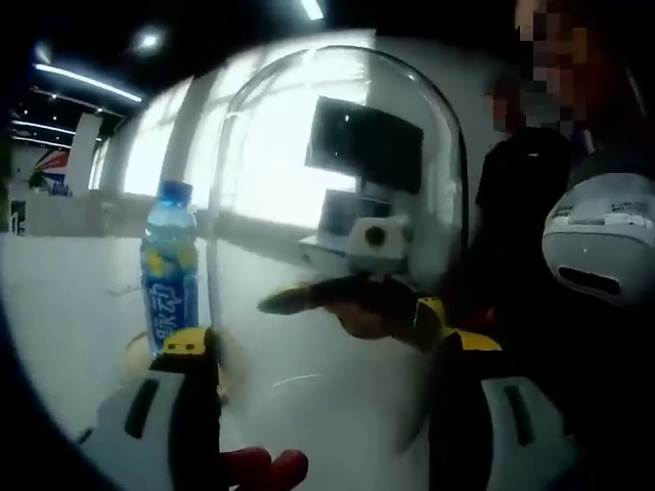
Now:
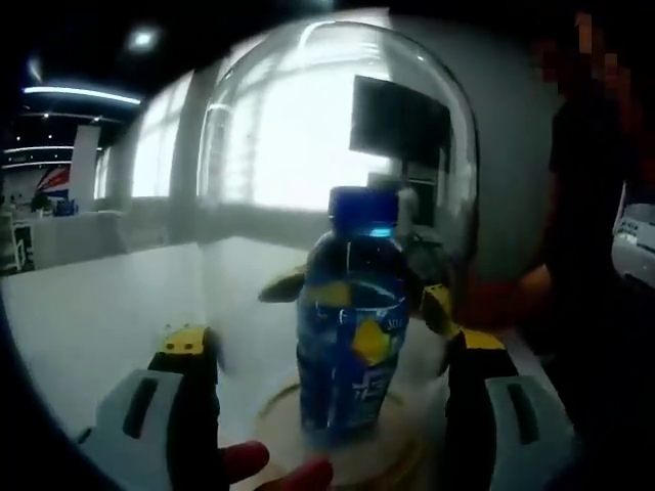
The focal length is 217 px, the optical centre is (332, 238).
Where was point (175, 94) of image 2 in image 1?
[174, 97]
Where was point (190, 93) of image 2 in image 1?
[188, 98]
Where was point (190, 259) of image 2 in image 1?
hidden
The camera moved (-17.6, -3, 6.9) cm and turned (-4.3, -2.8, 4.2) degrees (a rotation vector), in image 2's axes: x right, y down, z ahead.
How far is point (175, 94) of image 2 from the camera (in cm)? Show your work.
Same point in image 1: (174, 97)
Lens distortion: too large to triangulate
Depth ≈ 202.7 cm
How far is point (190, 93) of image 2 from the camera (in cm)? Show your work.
Same point in image 1: (188, 98)
Lens distortion: too large to triangulate
Depth ≈ 193.7 cm
